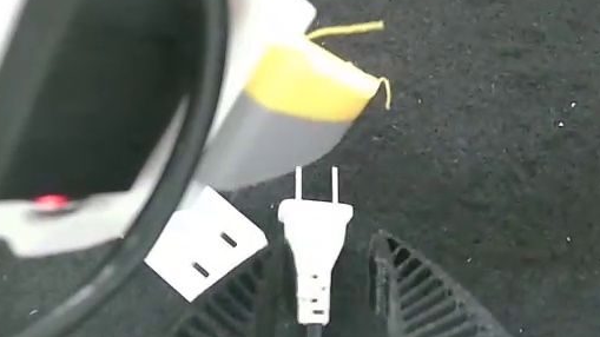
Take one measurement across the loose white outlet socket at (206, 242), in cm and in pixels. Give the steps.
Real span: about 3.2 cm
Endpoints: (167, 282), (238, 211)
Span in the image = sqrt((238 - 167)^2 + (282 - 211)^2) = 100 px
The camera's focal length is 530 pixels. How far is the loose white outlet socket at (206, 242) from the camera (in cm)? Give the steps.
Depth = focal length * real span / span in the image = 530 * 3.2 / 100 = 17.0 cm
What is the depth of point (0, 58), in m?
0.064
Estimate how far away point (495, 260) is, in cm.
18.7
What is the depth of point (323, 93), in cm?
9.2
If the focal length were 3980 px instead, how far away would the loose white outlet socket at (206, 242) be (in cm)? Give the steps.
Depth = focal length * real span / span in the image = 3980 * 3.2 / 100 = 127.4 cm
